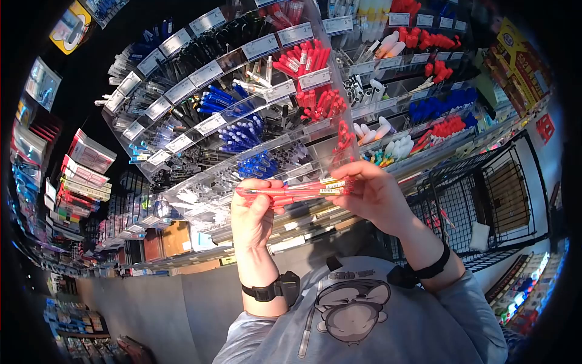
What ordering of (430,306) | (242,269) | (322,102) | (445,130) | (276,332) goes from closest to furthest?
(430,306), (276,332), (242,269), (322,102), (445,130)

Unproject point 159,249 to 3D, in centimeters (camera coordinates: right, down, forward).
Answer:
(-82.1, 39.8, 89.0)

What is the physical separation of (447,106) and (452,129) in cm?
9.9

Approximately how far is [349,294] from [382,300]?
0.078 m

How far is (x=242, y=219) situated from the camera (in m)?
0.257

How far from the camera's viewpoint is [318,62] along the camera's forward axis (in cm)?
30.4

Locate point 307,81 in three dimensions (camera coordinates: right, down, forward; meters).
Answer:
(0.030, -0.209, 0.335)

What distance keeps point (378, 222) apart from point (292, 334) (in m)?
0.211

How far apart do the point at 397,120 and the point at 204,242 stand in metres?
0.995

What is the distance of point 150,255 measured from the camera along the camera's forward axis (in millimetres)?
885

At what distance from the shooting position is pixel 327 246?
53.67 inches

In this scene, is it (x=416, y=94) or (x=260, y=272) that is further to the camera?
(x=416, y=94)

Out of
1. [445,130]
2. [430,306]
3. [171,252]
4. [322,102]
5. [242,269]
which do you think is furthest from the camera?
[171,252]

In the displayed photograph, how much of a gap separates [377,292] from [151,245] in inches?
48.87

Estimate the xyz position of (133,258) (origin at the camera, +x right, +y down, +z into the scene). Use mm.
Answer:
(-1313, 609, 1026)

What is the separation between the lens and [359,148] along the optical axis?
17.85 inches

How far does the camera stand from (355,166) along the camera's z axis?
221mm

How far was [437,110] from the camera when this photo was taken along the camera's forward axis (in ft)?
1.198

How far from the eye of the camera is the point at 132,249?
1.052m

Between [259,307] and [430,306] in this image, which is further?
[259,307]

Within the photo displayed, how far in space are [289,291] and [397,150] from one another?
443 mm

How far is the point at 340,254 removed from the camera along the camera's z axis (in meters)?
1.321

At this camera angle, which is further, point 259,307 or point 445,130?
point 445,130
